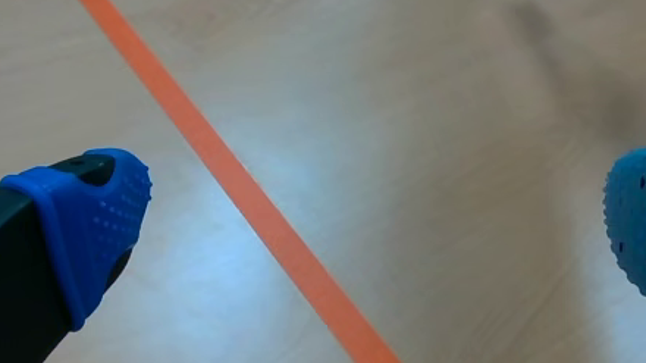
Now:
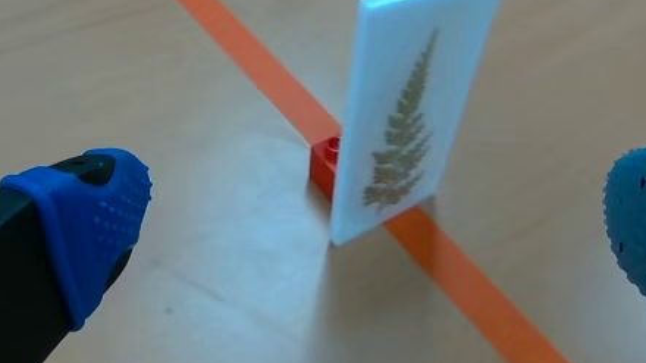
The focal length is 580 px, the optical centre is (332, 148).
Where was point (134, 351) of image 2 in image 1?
hidden
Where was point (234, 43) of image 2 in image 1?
[154, 81]
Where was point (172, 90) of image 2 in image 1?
[102, 115]
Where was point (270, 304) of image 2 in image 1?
[156, 271]
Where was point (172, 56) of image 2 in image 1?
[105, 89]
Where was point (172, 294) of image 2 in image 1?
hidden
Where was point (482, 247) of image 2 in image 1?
[319, 238]
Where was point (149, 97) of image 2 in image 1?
[83, 120]
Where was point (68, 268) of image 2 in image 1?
on the gripper
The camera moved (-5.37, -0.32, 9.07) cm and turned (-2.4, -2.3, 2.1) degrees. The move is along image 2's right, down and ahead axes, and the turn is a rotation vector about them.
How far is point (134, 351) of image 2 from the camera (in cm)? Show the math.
In image 1: hidden, so can't triangulate
Estimated depth ≈ 19.4 cm
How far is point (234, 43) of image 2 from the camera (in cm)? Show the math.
In image 1: (154, 81)
Lens distortion: small
With the camera's turn undone = (154, 81) rotated by (2.4, 2.3, -2.1) degrees = (176, 63)
Parallax in x = 176 − 234 = -58 px
Pixels from centre = 176 − 332 = -156 px
Depth = (focal length × move right − pixels from centre × move ahead) / parallax = (580 × (-5.37) − (-156) × 9.07) / (-58) = (-3114.6 − (-1414.92)) / (-58) = -1699.68 / (-58) = 29.3 cm
